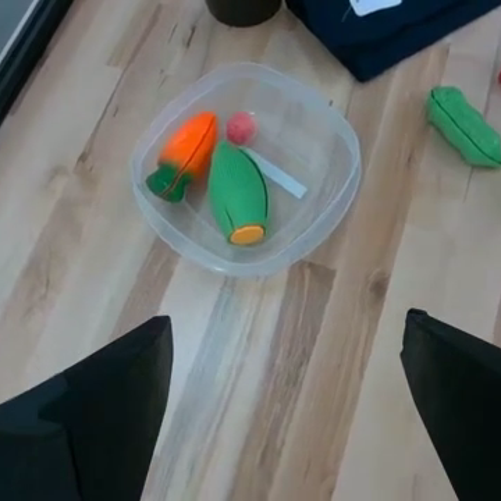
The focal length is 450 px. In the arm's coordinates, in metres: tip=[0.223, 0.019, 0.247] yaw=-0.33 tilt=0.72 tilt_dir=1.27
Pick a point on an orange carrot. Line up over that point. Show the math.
Orange carrot: pixel (185, 149)
Where the gripper would land: (267, 402)
Gap right in the picture ≈ -0.065 m
Gap up in the picture ≈ 0.201 m
Picture right, in the arm's axes = (cos(yaw), sin(yaw)) = (cos(-0.33), sin(-0.33)) = (0.946, -0.324)
Picture up, in the arm's axes = (-sin(yaw), cos(yaw)) = (0.324, 0.946)
Move = gap right · picture right + gap up · picture up = -0.065 · (0.946, -0.324) + 0.201 · (0.324, 0.946) = (0.004, 0.211) m
New position = tip + move = (0.223, 0.019) + (0.004, 0.211) = (0.227, 0.230) m
Distance to move = √(0.004² + 0.211²) = 0.211 m
Lined up before the move (within 0.02 m)? 0.211 ≥ 0.02, so no
